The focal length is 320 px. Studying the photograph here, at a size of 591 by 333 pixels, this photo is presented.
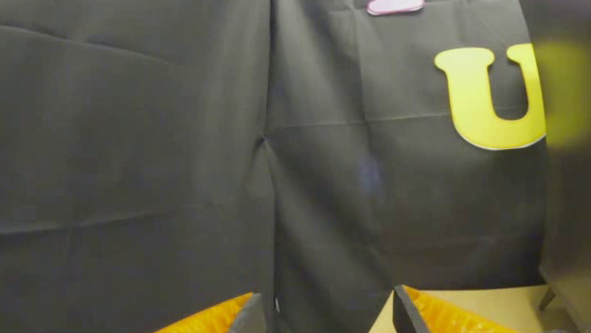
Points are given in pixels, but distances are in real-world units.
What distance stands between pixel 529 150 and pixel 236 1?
1.015 meters

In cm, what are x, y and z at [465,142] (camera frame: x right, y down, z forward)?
(44.0, -6.2, 71.3)

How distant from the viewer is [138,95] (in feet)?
1.963

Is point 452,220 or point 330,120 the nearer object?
point 452,220

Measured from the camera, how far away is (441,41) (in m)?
0.743

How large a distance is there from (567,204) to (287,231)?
0.756 m

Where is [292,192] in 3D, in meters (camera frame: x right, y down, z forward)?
(-0.009, 0.088, 0.922)

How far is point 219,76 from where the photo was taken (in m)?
0.811

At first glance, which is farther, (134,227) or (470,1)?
(470,1)

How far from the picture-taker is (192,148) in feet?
2.363

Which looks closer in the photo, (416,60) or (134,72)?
(134,72)

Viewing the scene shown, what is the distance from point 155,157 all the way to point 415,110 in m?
0.667

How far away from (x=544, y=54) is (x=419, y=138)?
41.4cm

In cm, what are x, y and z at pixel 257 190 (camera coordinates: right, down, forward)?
(-11.0, 7.9, 89.4)

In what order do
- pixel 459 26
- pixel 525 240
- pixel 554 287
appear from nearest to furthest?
pixel 554 287
pixel 525 240
pixel 459 26

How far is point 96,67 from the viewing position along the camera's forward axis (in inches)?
19.94

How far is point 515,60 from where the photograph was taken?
63.1cm

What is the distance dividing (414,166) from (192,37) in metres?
0.717

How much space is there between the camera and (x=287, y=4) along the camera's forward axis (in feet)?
3.124

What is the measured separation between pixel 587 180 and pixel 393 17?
0.750m

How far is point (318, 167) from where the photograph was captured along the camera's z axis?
2.909ft

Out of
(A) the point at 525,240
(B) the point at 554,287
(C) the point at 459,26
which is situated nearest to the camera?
(B) the point at 554,287

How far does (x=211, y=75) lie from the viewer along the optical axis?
2.583ft
